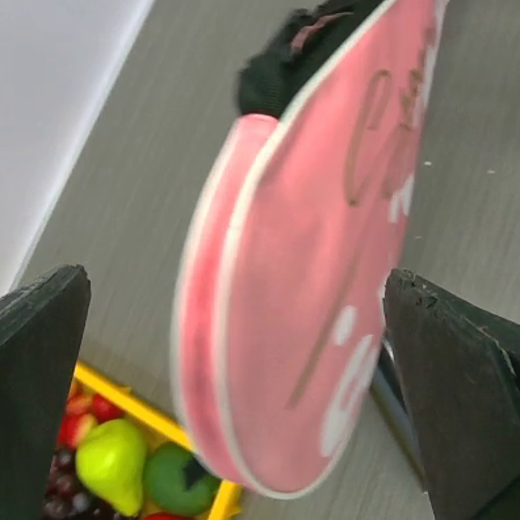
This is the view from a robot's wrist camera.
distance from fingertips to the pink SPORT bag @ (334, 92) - 4.1 inches
